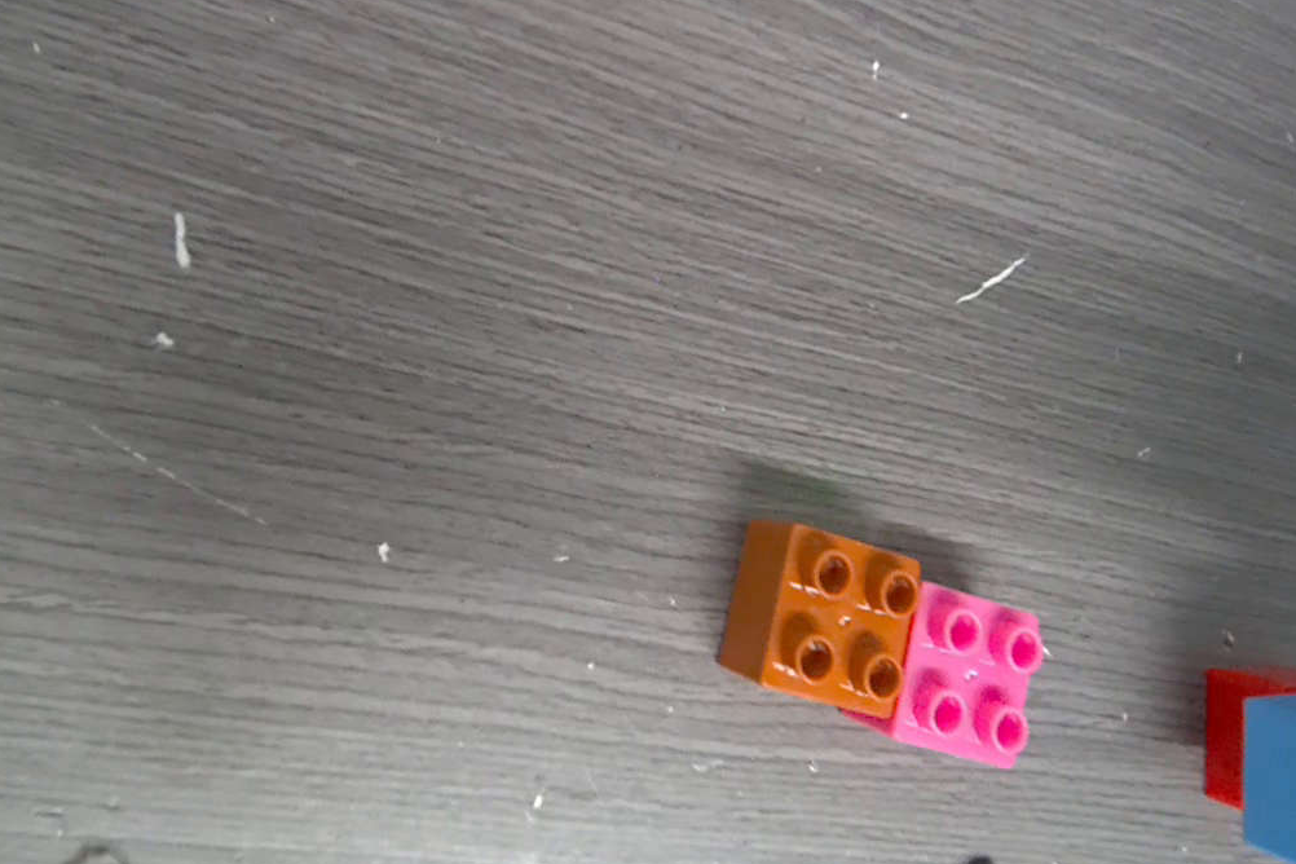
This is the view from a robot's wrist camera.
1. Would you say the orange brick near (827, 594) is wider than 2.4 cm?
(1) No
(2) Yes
2
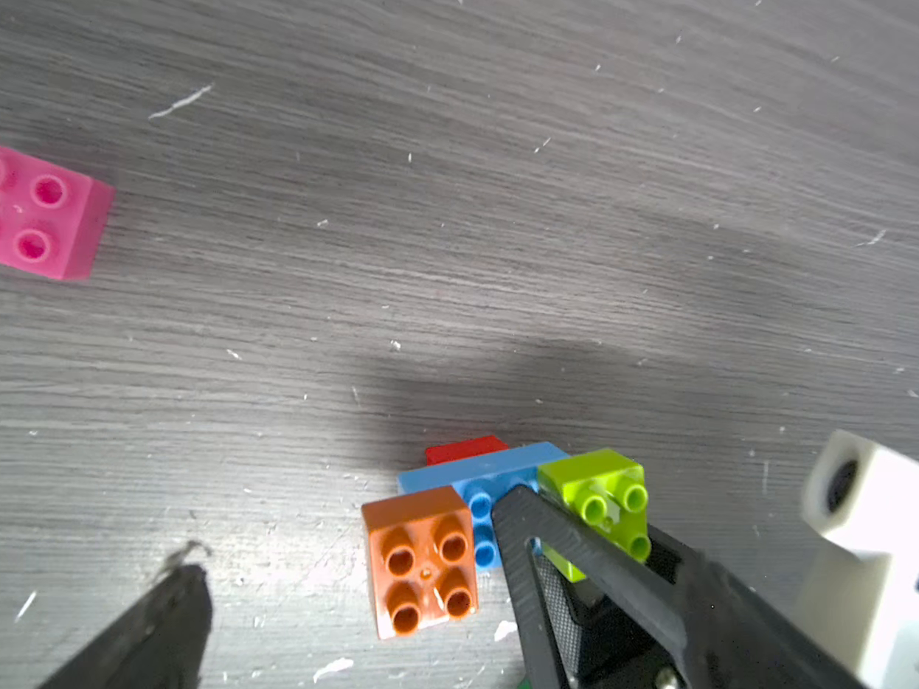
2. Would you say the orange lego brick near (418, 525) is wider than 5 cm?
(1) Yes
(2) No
2
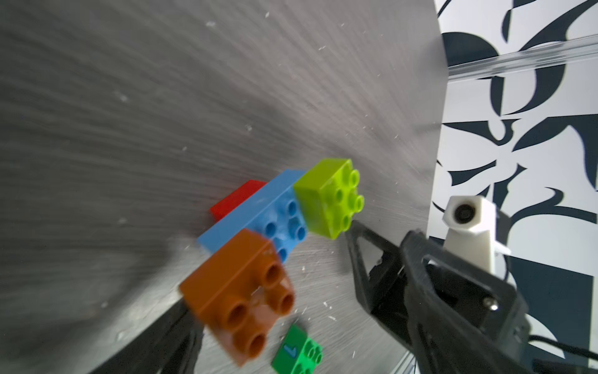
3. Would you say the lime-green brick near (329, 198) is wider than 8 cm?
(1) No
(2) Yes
1
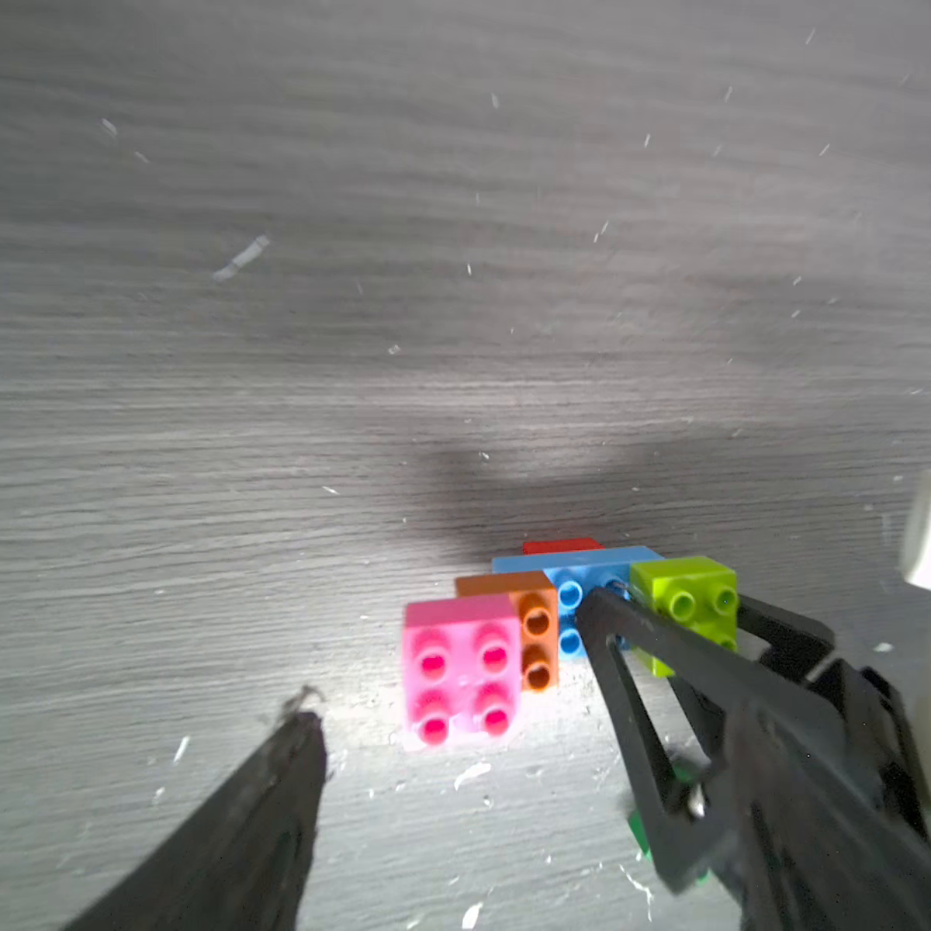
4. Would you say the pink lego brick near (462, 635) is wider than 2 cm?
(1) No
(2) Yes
2
